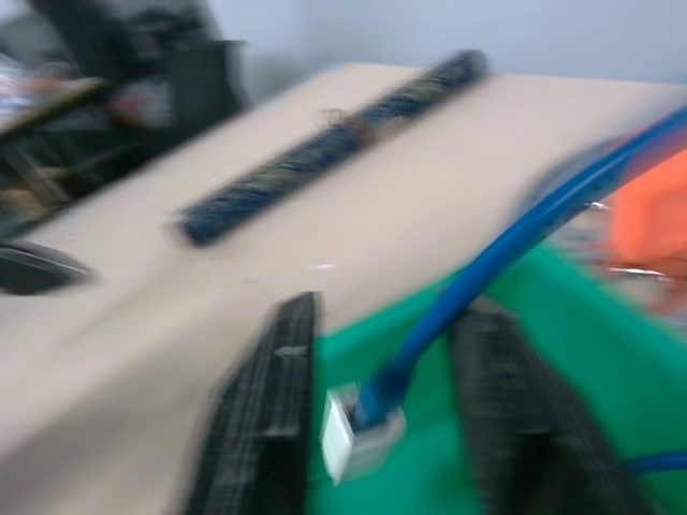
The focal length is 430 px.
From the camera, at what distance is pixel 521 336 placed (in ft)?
0.249

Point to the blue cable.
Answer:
[505, 243]

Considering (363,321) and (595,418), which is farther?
(363,321)

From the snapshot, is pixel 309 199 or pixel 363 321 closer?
pixel 363 321

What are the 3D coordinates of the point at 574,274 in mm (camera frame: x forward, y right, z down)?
(169, 95, 7)

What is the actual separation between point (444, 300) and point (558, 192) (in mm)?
28

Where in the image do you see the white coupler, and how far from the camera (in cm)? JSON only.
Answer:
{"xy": [359, 433], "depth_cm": 10.0}

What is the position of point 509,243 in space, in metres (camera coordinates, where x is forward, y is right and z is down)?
(0.074, 0.030, -0.002)

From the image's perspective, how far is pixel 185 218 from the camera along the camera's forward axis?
420 millimetres

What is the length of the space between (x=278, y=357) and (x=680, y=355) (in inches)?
5.53

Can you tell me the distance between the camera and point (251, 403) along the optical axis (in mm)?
63

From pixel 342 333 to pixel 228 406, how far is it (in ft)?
0.334

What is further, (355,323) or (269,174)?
(269,174)

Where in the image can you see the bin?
[601,354]

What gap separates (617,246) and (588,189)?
206 mm

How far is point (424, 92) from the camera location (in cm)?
46.9

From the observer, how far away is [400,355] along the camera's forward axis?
0.090 m

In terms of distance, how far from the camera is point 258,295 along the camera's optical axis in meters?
0.349

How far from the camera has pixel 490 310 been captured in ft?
0.266

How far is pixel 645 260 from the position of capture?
231 millimetres
